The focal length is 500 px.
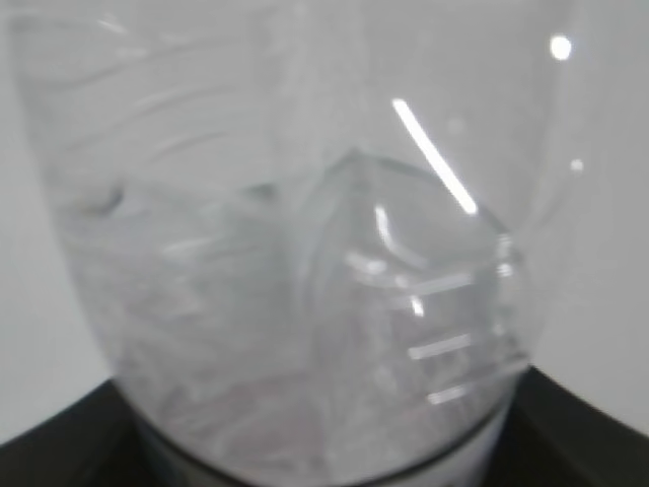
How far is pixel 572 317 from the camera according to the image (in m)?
0.285

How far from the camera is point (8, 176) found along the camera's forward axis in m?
0.310

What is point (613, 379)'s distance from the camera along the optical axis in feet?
0.900

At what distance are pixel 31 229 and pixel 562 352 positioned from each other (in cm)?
31.1

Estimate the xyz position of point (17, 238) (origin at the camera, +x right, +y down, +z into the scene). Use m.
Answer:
(-0.179, 0.008, 0.291)

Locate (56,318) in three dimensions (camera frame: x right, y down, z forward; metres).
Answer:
(-0.138, 0.047, 0.255)

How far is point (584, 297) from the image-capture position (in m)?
0.290

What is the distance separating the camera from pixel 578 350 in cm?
27.9

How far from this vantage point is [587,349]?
282 millimetres

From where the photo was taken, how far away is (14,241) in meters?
0.290

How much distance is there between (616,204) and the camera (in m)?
0.307

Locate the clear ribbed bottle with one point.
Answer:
[304, 254]
